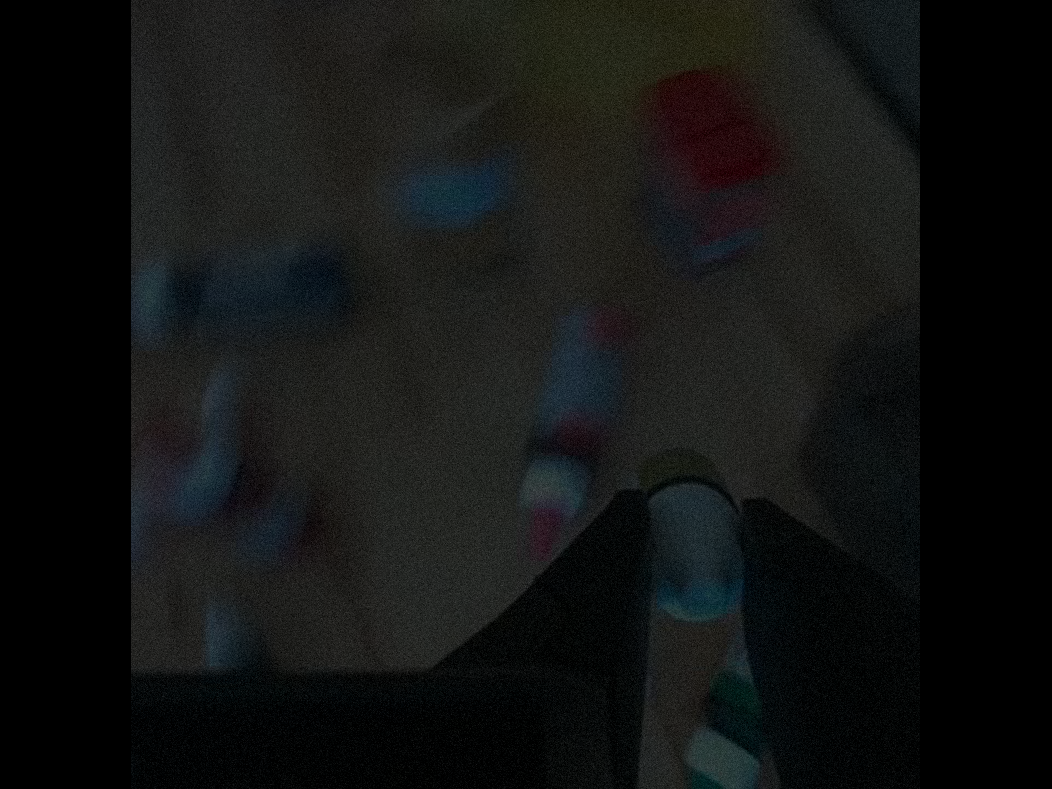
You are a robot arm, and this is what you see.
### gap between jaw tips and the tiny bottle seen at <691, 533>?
0.1 inches

